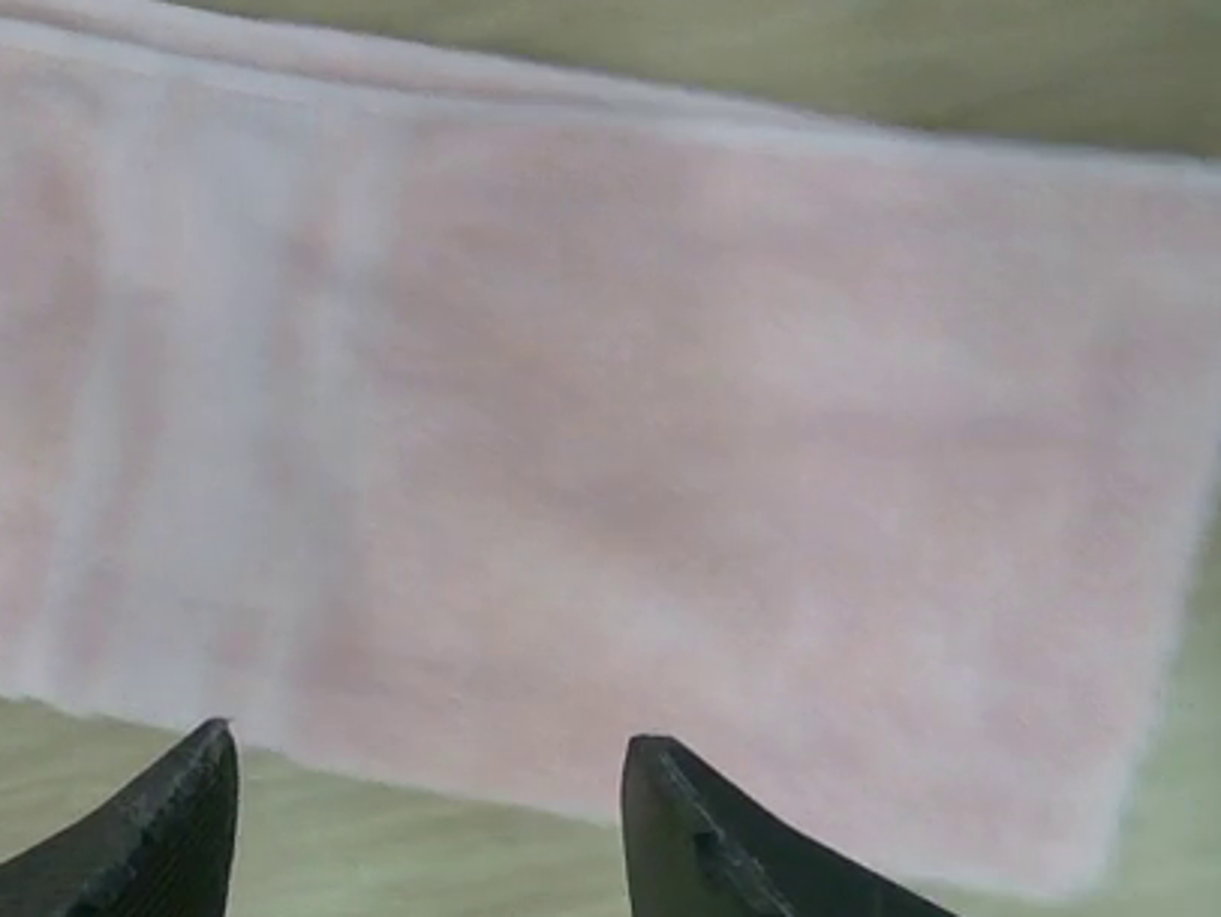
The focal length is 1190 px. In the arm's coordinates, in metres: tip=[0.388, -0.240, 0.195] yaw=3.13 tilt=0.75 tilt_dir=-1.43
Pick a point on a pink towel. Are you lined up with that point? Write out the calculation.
Pink towel: at (458, 440)
Going straight down, the gripper lands at: (531, 604)
Error right in the picture ≈ -0.019 m
Error up in the picture ≈ 0.042 m
Picture right, in the arm's axes = (cos(yaw), sin(yaw)) = (cos(3.13), sin(3.13)) = (-1.000, 0.012)
Picture up, in the arm's axes = (-sin(yaw), cos(yaw)) = (-0.012, -1.000)
Move = error right × picture right + error up × picture up = -0.019 × (-1.000, 0.012) + 0.042 × (-0.012, -1.000) = (0.018, -0.042) m
Goal = tip + move = (0.388, -0.240) + (0.018, -0.042) = (0.406, -0.282) m
Distance to move = √(0.018² + (-0.042)²) = 0.046 m
Lined up (within 0.02 m)? 0.046 ≥ 0.02, so no
